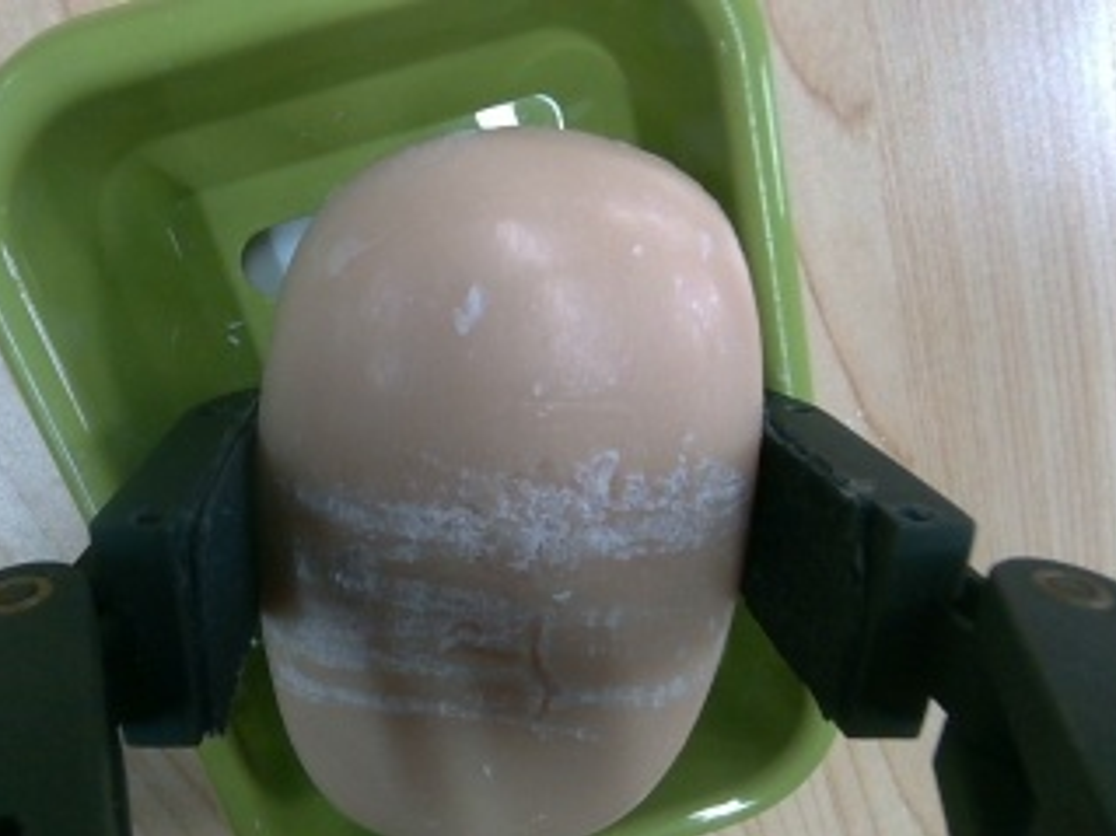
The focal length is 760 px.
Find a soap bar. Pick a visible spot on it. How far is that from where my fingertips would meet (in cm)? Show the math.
Where the fingertips would meet: pixel (513, 463), depth ≈ 11.2 cm
Soap bar: pixel (512, 376), depth ≈ 6.7 cm
Ahead = object depth − fingertip depth = 6.7 − 11.2 = -4.5 cm
Right of the fingertips ≈ -0.4 cm
Down from the fingertips ≈ -1.0 cm
Total distance = √(ahead² + right² + down²) = √((-4.5)² + (-0.4)² + (-1.0)²) = 4.6 cm
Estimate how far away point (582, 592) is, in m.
0.073
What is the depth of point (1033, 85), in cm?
13.0
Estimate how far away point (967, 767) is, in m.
0.066
